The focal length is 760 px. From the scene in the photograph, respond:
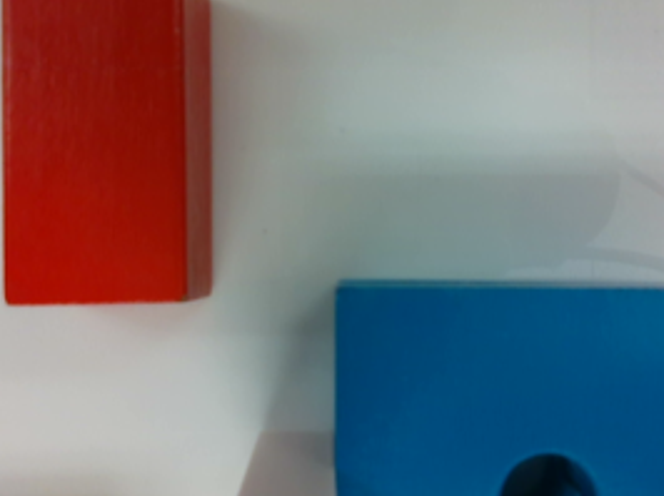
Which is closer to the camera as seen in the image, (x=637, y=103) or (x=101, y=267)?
(x=101, y=267)

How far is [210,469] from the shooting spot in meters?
0.149

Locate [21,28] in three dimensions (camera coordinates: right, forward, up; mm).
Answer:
(-48, 121, 34)

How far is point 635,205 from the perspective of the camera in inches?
5.91

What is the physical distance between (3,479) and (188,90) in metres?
0.084

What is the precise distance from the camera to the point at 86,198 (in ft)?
0.400

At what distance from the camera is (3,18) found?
121 millimetres

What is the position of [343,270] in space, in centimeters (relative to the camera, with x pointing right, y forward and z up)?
(0.2, 15.0, -0.4)

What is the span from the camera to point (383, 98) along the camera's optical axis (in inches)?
5.91

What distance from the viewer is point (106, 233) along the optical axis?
0.122 meters

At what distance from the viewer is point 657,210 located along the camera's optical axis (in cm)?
15.0

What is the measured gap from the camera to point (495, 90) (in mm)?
150

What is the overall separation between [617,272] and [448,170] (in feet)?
0.127

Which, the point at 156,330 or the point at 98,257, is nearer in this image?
the point at 98,257

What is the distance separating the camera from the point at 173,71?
0.122 metres

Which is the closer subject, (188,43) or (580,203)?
(188,43)

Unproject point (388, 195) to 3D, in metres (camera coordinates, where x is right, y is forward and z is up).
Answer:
(0.011, 0.150, 0.010)

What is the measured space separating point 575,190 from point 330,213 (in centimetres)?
4.8

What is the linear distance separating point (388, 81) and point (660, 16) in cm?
5.5

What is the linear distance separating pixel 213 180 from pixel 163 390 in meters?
0.042

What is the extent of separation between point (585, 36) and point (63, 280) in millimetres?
107
